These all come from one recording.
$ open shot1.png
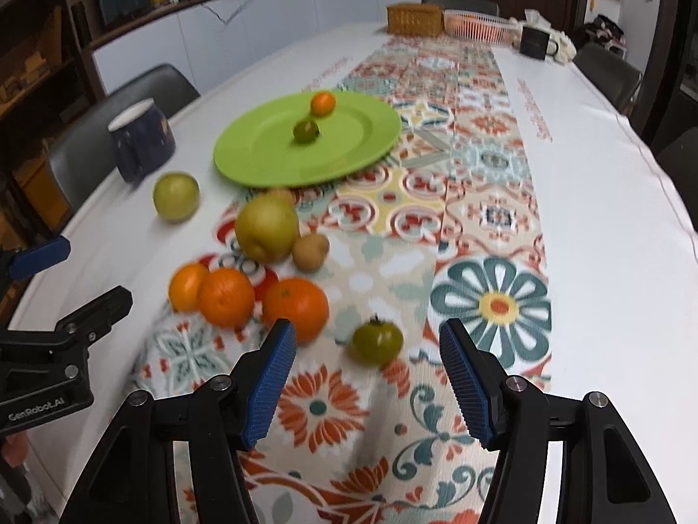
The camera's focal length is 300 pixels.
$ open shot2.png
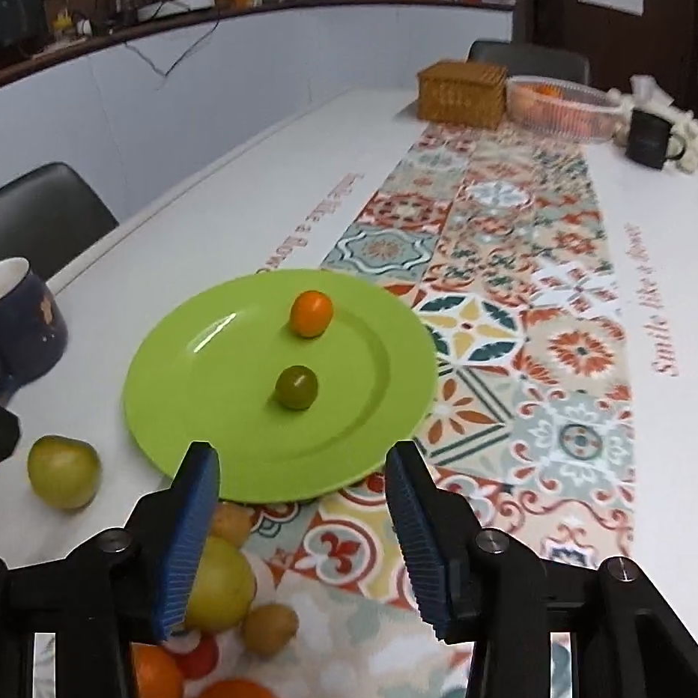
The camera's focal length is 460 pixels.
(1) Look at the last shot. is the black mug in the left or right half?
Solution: Left.
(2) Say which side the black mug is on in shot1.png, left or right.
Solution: Right.
